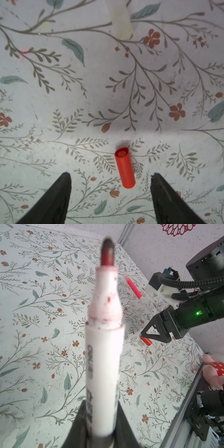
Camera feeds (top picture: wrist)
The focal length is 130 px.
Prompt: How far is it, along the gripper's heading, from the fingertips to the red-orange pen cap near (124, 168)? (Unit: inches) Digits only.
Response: 1.2

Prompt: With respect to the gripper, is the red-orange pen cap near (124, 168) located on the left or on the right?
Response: right

